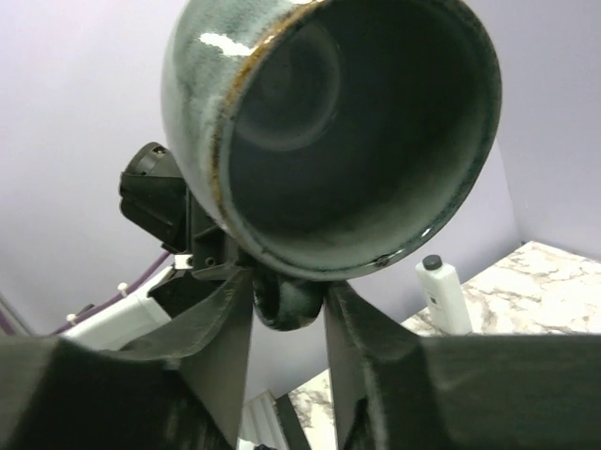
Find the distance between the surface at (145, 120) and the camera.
Seen from the camera, the surface at (145, 120) lies at a depth of 643mm.
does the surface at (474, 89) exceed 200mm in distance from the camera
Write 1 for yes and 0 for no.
0
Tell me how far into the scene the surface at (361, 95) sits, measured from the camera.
The z-distance from the camera to the surface at (361, 95) is 139mm.
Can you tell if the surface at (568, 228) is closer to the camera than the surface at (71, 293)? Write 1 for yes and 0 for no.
0
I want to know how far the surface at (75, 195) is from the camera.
The surface at (75, 195) sits 639mm from the camera.
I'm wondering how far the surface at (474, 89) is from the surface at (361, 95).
distance from the surface at (361, 95) to the surface at (474, 89) is roughly 44mm
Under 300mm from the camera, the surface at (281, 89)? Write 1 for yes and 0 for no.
1
